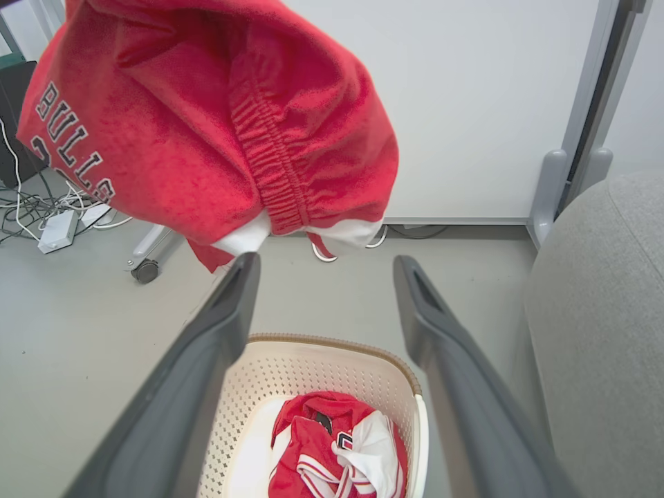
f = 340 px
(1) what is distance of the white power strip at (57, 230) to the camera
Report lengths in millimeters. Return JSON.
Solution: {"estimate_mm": 1093}
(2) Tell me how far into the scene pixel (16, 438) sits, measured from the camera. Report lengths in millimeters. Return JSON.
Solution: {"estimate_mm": 593}
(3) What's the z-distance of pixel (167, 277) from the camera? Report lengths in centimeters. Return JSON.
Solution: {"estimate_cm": 88.7}
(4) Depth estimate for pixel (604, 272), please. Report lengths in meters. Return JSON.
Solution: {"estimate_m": 0.325}
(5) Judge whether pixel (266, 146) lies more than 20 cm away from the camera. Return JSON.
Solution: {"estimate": false}
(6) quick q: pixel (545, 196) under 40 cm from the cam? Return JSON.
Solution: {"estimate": false}
